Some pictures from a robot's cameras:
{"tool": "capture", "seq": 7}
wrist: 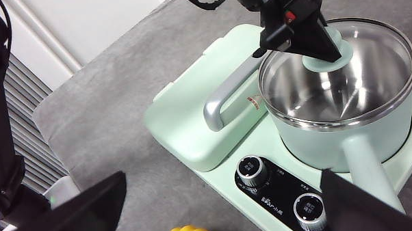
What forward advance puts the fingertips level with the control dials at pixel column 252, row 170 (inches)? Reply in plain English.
Approx. 8.2 in.
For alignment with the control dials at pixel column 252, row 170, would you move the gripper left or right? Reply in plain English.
It's right for the control dials at pixel column 252, row 170.
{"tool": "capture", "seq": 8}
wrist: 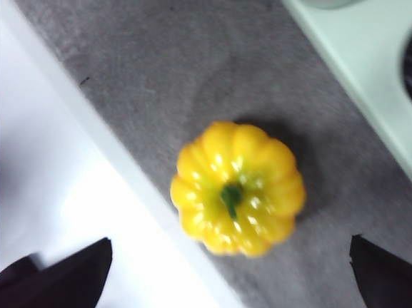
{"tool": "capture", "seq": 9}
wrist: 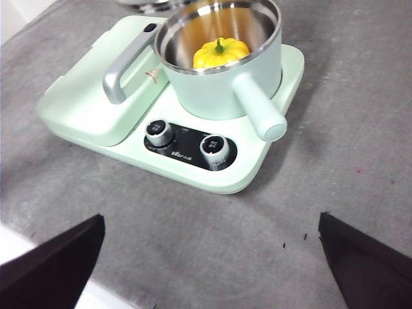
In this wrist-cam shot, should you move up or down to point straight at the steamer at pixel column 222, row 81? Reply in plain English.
Camera frame says up.
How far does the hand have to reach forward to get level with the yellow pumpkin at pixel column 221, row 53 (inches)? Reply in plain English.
Roughly 11.9 in.
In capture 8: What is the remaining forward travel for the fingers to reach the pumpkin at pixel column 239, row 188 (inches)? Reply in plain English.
Approximately 2.3 in.
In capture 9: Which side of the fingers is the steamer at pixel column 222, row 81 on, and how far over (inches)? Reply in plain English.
0.5 in right.
